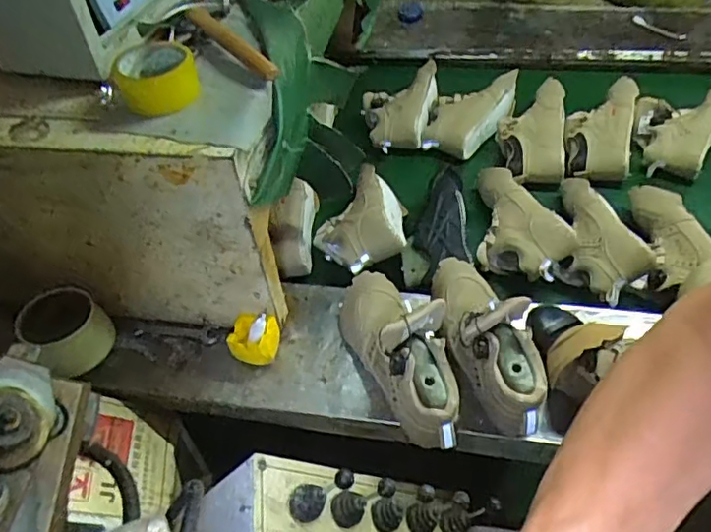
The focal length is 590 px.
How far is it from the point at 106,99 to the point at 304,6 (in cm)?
33.4

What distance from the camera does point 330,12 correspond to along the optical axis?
3.286 feet

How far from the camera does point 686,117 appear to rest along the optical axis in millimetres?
1131

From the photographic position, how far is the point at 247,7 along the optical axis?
900 mm

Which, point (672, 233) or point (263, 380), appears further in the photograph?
point (672, 233)

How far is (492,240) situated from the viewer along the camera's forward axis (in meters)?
1.00

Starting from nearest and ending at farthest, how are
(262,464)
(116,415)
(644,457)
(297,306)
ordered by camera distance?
(644,457) < (262,464) < (116,415) < (297,306)

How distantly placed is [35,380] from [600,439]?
0.32m

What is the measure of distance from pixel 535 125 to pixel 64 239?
864mm

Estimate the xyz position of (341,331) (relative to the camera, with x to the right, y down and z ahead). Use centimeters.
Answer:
(-2.1, 10.1, 90.3)

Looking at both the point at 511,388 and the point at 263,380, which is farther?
the point at 263,380

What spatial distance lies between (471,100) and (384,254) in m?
0.47

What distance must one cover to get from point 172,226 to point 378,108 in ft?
2.15

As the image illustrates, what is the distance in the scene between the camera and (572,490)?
0.34 meters

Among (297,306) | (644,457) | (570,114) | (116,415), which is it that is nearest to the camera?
(644,457)

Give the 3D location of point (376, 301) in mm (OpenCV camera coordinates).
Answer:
(31, 53, 882)

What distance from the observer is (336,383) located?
2.793 ft

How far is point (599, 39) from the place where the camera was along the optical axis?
1.38 m

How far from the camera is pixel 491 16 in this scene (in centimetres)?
153.0

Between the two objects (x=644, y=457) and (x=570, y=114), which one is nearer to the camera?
(x=644, y=457)

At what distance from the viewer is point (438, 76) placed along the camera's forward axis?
1305mm

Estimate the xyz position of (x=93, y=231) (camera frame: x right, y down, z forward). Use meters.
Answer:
(-0.354, -0.047, 0.796)

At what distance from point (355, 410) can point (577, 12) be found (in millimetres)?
1216
